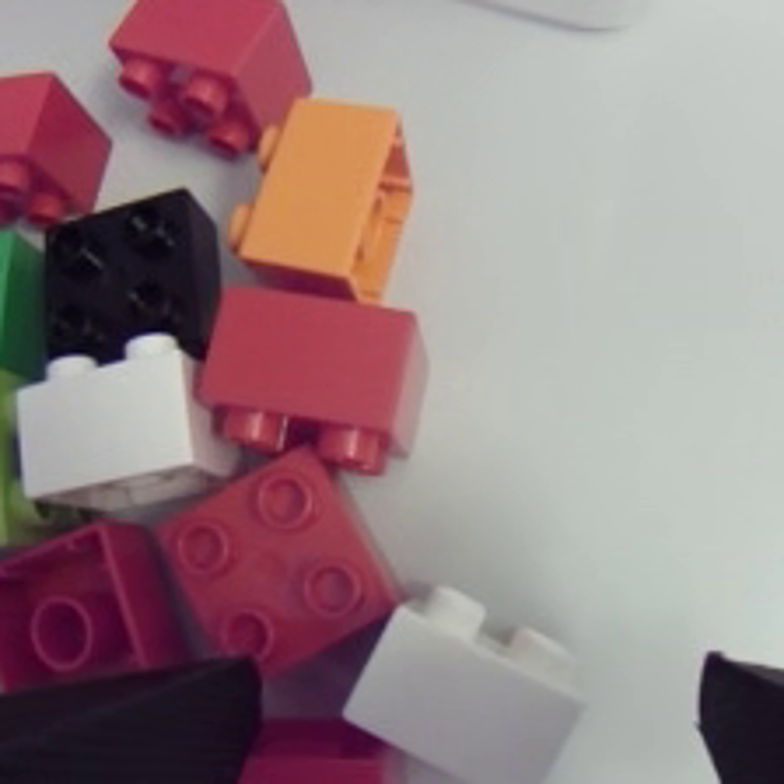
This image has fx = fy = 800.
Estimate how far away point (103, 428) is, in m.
0.12
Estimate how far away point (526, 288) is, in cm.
15.2
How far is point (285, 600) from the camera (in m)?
0.13
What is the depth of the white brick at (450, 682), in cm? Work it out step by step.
True span ~ 3.2 cm
Edges: (374, 645), (565, 740)
Apparent span = sqrt((565 - 374)**2 + (740 - 645)**2) = 213 px
Distance from the camera = focal length * true span / apparent span = 800 * 3.2 / 213 = 12.0 cm
